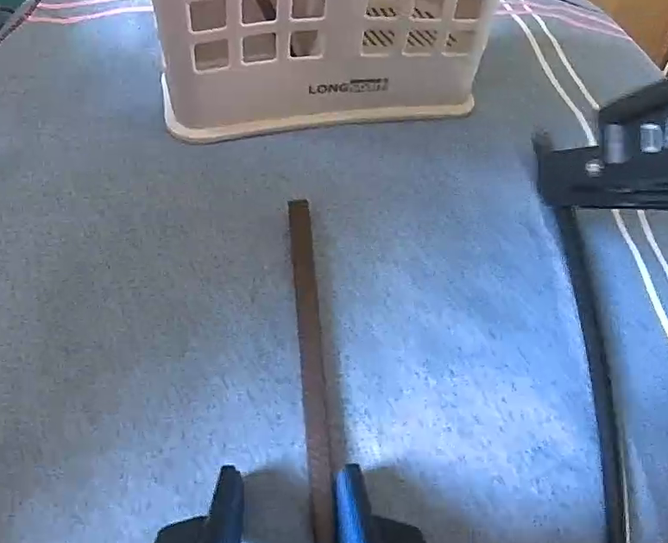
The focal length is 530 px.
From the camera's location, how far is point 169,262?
0.16m

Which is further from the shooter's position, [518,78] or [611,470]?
[518,78]

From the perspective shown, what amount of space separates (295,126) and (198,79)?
0.04 m

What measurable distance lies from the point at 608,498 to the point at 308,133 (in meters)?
0.17

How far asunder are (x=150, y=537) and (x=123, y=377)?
46 millimetres

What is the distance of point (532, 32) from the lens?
10.57 inches

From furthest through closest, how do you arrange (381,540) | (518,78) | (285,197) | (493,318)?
1. (518,78)
2. (285,197)
3. (493,318)
4. (381,540)

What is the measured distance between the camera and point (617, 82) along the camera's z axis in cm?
25.4

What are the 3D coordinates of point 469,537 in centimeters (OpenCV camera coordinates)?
(3.6, 6.6, 12.0)

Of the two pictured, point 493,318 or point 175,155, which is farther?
point 175,155

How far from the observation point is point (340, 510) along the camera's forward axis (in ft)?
0.36

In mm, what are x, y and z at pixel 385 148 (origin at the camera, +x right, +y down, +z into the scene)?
(21, -49, 208)

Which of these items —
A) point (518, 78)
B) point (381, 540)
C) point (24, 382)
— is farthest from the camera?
point (518, 78)

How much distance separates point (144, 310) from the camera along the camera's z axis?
15.1 cm

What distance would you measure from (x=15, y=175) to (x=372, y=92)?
14.5 cm

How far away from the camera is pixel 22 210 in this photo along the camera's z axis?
0.544ft

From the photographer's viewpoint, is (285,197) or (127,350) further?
(285,197)

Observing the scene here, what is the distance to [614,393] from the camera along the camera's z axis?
0.15 m

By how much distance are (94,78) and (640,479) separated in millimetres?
264

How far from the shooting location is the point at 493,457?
134mm

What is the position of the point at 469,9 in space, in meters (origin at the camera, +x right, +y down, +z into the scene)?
(0.055, -0.106, 0.190)

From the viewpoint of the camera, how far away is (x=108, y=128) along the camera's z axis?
0.654 feet
